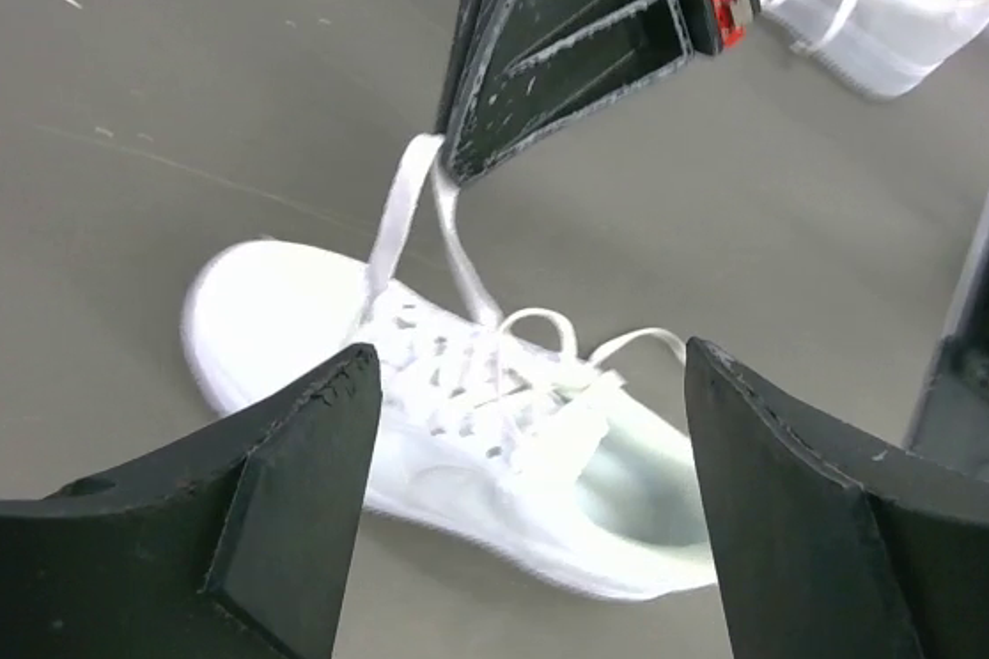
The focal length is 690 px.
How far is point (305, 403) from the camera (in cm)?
10.6
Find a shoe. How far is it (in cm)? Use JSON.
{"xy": [518, 449], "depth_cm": 27.8}
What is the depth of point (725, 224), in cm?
48.4
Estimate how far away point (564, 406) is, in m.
0.287
